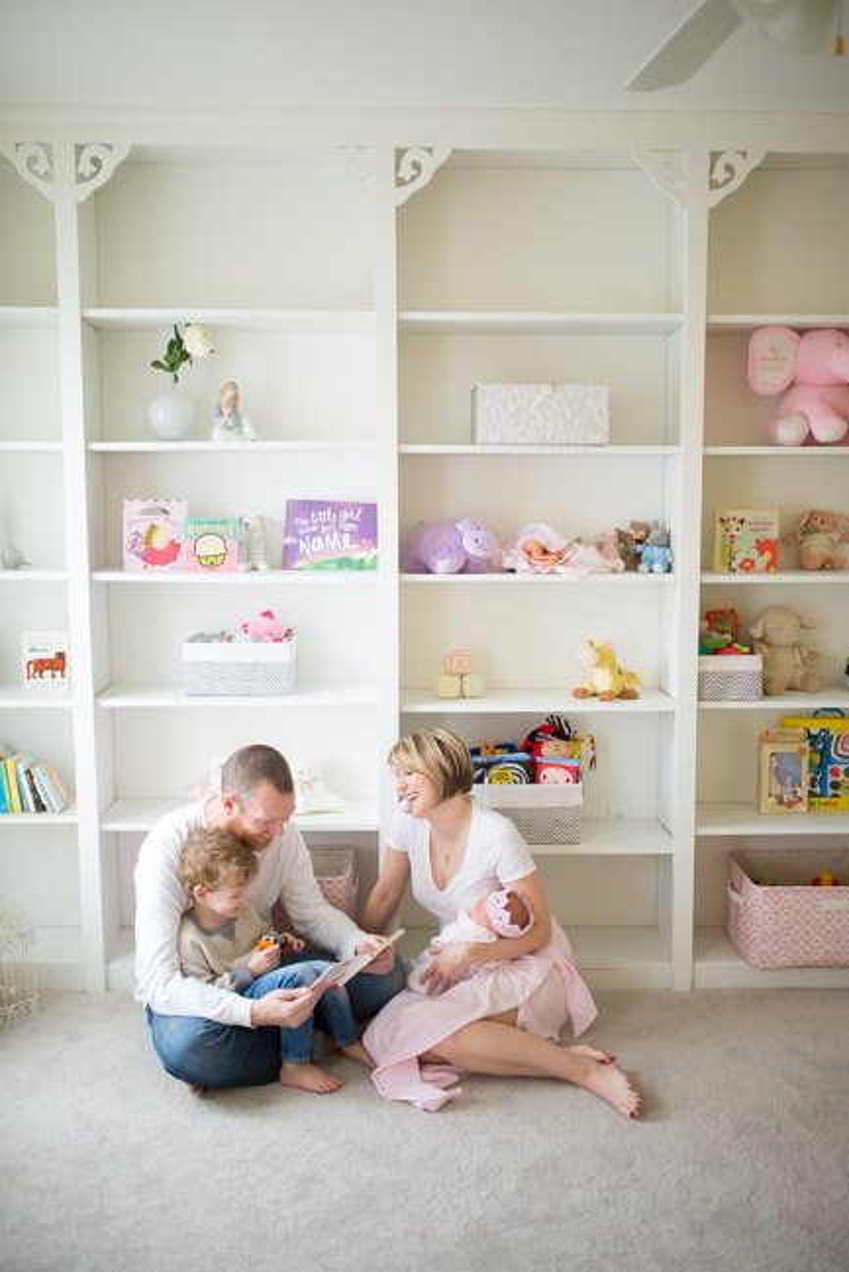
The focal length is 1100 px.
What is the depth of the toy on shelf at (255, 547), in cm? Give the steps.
Opposite edges: (251, 516), (254, 572)
Actual size ≈ 17.2 cm
Size in pixels = √((254 - 251)² + (572 - 516)²) = 56 px
Depth = focal length × actual size / size in pixels = 1100 × 17.2 / 56 = 337.9 cm
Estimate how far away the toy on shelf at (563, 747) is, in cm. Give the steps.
Opposite edges: (520, 747), (596, 747)
Actual size ≈ 23.7 cm
Size in pixels = 596 - 520 = 76 px
Depth = focal length × actual size / size in pixels = 1100 × 23.7 / 76 = 343.0 cm
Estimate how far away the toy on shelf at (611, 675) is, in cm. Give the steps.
Opposite edges: (572, 692), (640, 692)
Actual size ≈ 20.8 cm
Size in pixels = 640 - 572 = 68 px
Depth = focal length × actual size / size in pixels = 1100 × 20.8 / 68 = 336.5 cm
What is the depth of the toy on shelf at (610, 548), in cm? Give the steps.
Opposite edges: (607, 528), (615, 573)
Actual size ≈ 14.0 cm
Size in pixels = √((615 - 607)² + (573 - 528)²) = 46 px
Depth = focal length × actual size / size in pixels = 1100 × 14.0 / 46 = 334.8 cm
